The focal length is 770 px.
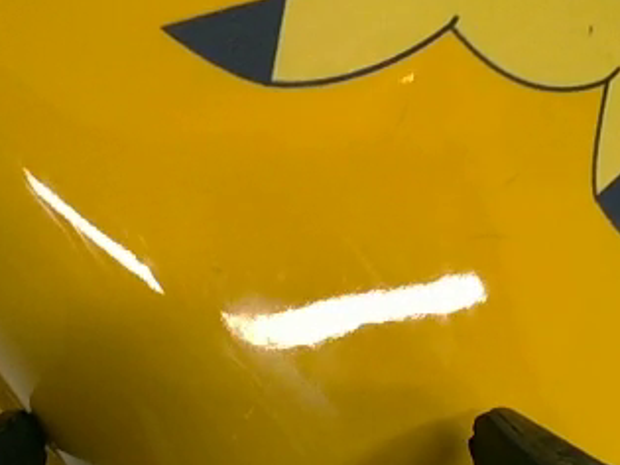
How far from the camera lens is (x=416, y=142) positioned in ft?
0.540

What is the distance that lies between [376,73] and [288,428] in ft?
0.246

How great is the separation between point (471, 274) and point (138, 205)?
7.3 cm

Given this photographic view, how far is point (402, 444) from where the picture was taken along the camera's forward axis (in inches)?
5.69

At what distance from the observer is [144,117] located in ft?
0.444

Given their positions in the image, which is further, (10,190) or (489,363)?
(489,363)

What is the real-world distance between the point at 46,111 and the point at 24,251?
0.023 meters

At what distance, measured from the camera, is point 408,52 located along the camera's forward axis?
0.169 metres

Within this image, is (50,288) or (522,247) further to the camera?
(522,247)

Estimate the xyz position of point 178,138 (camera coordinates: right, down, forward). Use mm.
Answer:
(-23, -16, 137)

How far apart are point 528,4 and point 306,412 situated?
115 mm

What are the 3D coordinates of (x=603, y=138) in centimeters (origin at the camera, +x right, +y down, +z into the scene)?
(7.2, -2.3, 19.4)

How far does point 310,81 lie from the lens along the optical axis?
0.506 feet

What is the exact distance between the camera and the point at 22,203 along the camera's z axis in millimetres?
125

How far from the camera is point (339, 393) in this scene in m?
0.140

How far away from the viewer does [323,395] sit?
138mm

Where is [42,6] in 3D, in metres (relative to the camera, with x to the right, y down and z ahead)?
(-0.045, -0.037, 0.131)

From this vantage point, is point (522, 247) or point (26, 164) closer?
point (26, 164)

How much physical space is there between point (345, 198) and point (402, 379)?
0.121 feet

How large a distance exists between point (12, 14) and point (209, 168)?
0.040 meters

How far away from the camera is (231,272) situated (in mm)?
135
